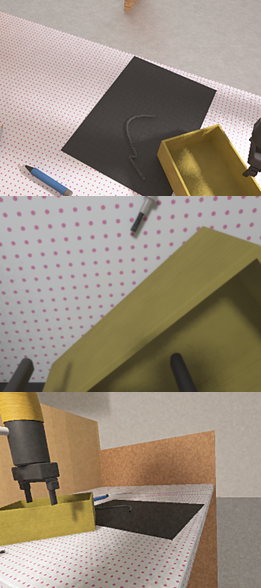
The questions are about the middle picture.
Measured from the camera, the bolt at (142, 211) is 15.9 cm away.
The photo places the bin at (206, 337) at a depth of 22.4 cm.
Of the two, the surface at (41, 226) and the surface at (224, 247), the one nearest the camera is the surface at (224, 247).
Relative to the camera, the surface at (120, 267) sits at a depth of 18.6 cm.
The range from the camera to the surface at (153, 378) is 24.4 cm.
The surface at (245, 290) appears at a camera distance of 20.2 cm.
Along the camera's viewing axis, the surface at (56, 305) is 19.7 cm out.
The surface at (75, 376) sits 16.5 cm from the camera.
